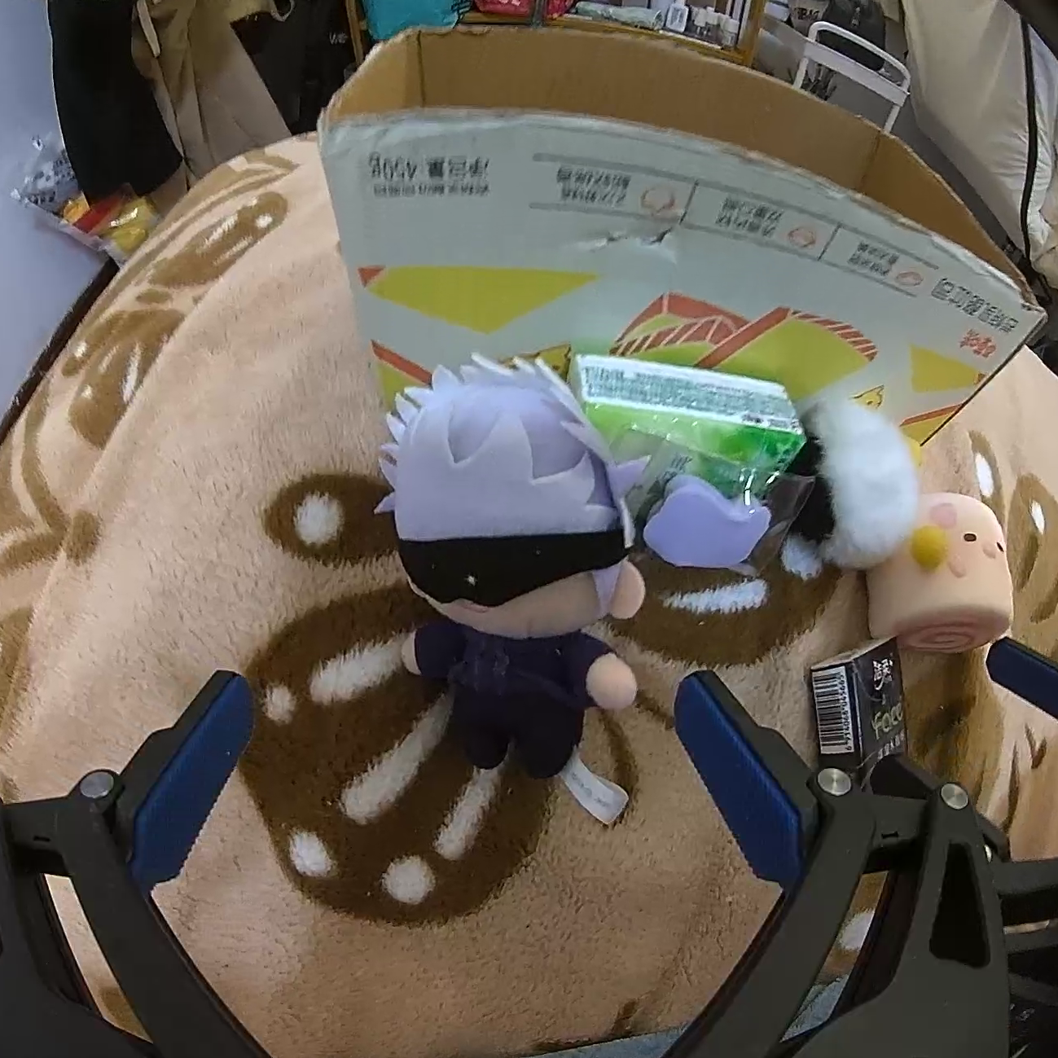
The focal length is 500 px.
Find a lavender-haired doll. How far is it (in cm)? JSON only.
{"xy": [515, 531], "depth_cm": 10.7}
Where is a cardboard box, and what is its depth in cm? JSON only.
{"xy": [551, 192], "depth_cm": 9.2}
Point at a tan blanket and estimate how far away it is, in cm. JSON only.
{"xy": [171, 520], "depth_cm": 17.5}
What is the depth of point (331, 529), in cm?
16.9
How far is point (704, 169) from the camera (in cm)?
7.9
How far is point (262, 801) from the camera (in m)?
0.141
